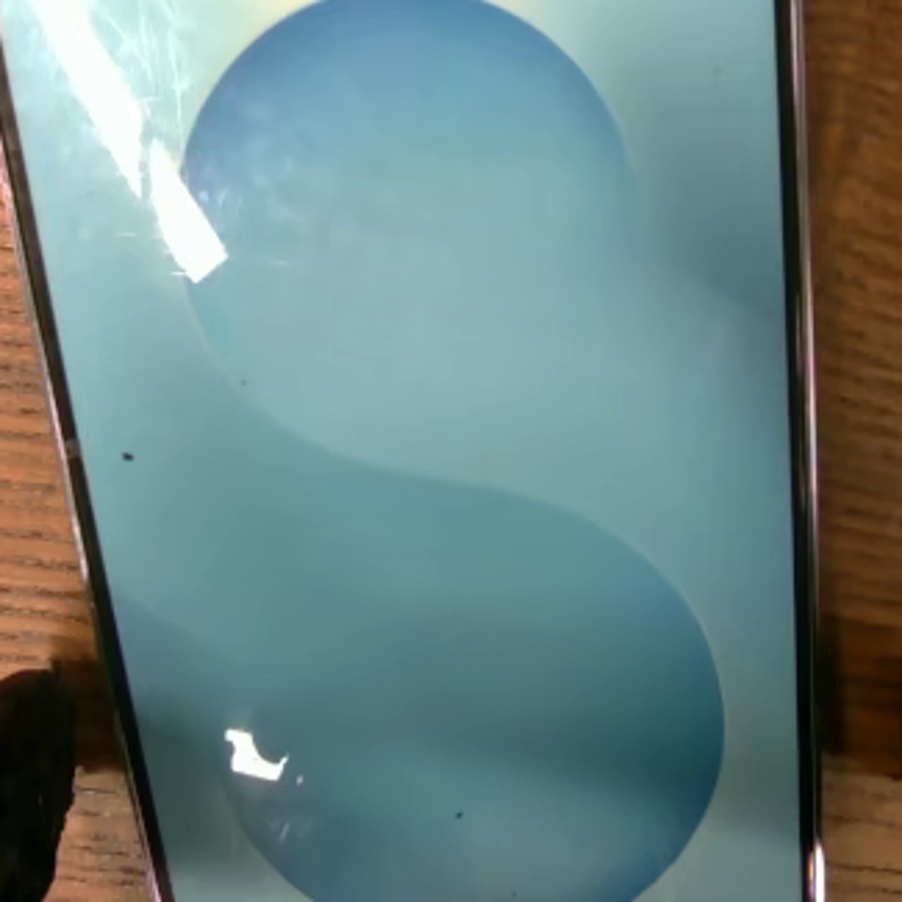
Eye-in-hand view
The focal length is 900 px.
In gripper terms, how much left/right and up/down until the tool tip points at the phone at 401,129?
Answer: Go 0.9 cm to the left and 5.9 cm up.
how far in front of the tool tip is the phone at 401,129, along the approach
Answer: 1.5 cm from the fingertips.
